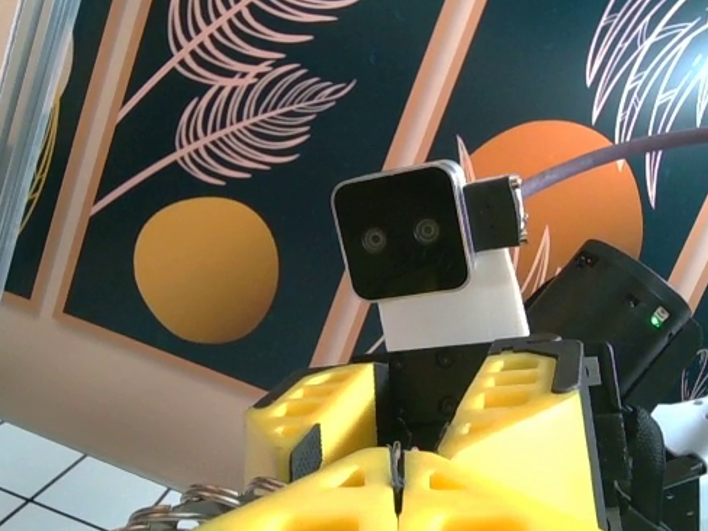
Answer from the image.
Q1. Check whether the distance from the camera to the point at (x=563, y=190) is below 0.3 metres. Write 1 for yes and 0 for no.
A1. 0

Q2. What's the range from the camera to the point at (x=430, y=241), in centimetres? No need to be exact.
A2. Approximately 19 centimetres.

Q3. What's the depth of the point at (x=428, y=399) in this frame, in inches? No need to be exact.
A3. Approximately 7 inches.

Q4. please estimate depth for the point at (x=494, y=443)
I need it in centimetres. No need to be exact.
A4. Approximately 11 centimetres.

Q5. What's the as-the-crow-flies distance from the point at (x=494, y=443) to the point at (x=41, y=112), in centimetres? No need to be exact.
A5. Approximately 72 centimetres.

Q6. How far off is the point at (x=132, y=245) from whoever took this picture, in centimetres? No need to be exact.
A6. Approximately 70 centimetres.

